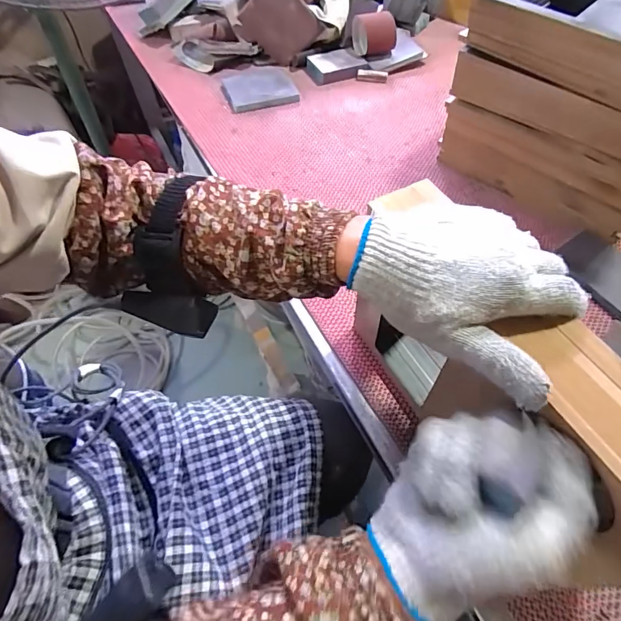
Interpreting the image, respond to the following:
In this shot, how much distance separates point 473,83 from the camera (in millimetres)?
516

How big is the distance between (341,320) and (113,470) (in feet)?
0.905

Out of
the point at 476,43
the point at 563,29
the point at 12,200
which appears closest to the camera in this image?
the point at 12,200

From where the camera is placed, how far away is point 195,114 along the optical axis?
72.0cm

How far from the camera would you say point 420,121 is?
0.692 metres

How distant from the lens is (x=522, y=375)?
0.238 meters

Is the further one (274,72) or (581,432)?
(274,72)

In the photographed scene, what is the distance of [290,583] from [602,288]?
0.464 m

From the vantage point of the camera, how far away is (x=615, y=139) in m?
0.447

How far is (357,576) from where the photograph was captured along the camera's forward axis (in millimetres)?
262

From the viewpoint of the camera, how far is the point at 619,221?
0.507m

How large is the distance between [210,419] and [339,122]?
500 millimetres

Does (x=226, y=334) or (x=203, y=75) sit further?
(x=226, y=334)

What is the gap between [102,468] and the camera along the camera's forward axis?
0.464 meters

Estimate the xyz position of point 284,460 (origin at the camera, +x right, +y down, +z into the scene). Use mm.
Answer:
(-27, 166, 518)

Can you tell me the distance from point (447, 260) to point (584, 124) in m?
0.368

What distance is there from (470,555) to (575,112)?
18.96 inches

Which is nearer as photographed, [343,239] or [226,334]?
[343,239]

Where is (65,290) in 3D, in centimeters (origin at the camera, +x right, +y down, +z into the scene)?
(-67.6, -7.0, 124.8)

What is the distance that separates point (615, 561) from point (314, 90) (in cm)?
75.4

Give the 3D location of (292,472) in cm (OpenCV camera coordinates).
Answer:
(-1.8, 17.9, 51.7)

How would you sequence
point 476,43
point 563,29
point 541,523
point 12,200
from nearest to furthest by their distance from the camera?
point 541,523, point 12,200, point 563,29, point 476,43

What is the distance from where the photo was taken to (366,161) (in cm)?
65.3
